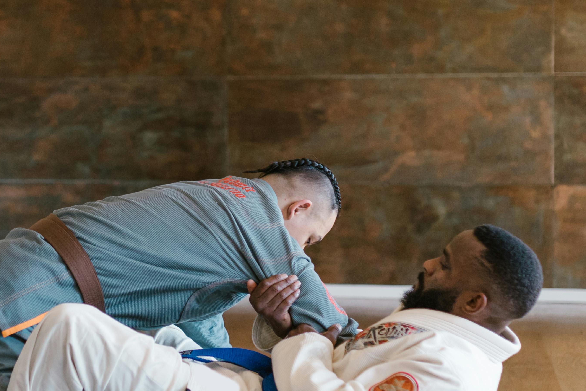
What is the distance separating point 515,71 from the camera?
6.54 metres

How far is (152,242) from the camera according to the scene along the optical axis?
7.19 feet

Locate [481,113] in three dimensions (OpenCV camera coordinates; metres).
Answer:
(1.15, -0.51, 6.54)

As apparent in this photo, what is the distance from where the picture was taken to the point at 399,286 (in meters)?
6.58

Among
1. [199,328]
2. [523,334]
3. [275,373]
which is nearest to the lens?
[275,373]

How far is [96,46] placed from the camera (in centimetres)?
663

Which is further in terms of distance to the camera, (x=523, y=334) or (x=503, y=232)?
(x=523, y=334)

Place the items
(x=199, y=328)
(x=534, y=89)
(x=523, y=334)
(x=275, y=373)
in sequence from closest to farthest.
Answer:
(x=275, y=373) → (x=199, y=328) → (x=523, y=334) → (x=534, y=89)

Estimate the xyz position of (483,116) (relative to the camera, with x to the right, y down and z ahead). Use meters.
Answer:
(1.16, -0.49, 6.54)

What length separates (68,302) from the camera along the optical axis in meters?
2.03

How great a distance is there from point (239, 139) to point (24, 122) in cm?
147

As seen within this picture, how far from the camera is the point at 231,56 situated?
6.60 meters

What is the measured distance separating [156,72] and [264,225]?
4468 millimetres

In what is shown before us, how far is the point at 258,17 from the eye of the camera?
659 centimetres

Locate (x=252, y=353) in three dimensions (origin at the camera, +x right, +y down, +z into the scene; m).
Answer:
(-0.08, 0.32, 2.09)

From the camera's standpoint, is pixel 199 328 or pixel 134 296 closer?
pixel 134 296

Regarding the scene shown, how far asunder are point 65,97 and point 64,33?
0.42m

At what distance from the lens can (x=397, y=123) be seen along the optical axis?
6.56m

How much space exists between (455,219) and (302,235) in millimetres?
4184

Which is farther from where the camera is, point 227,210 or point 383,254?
point 383,254

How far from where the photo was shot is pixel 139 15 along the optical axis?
6602mm

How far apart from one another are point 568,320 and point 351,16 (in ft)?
7.37

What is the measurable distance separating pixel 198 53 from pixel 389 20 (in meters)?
1.23
